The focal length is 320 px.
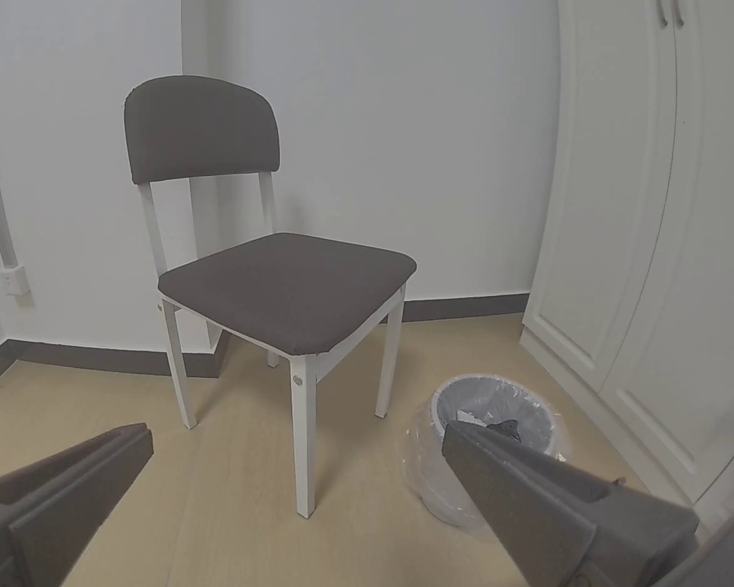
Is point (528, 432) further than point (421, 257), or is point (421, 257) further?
point (421, 257)

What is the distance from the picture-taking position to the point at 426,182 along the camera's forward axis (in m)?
1.068

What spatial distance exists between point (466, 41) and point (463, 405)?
42.18 inches

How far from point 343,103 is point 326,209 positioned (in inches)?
13.52

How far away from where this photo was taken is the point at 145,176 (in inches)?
17.34

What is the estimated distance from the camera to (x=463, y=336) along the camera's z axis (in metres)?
1.224

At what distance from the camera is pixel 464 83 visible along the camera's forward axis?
3.104 feet

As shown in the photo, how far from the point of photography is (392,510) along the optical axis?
0.607m

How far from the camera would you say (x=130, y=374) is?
82.4cm

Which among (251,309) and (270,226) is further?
(270,226)

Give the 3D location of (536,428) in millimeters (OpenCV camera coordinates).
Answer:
(322, 249, 565)

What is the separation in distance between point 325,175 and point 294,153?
12.0 cm

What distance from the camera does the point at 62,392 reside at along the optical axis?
2.237ft

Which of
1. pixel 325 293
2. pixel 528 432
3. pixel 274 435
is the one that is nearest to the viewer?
pixel 325 293

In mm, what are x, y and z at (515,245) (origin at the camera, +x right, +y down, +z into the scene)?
(595, -180, 1260)

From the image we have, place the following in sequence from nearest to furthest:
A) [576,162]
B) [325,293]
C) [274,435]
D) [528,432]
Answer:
1. [325,293]
2. [528,432]
3. [274,435]
4. [576,162]

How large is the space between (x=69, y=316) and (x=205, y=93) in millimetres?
784

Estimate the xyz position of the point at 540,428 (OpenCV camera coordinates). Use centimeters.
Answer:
(32.6, 24.7, 55.7)

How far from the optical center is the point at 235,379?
35.39 inches

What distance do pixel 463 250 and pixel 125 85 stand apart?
118.7 centimetres

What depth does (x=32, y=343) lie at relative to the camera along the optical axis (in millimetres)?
712

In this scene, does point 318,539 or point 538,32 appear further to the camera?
point 538,32

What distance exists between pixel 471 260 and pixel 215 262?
0.968m
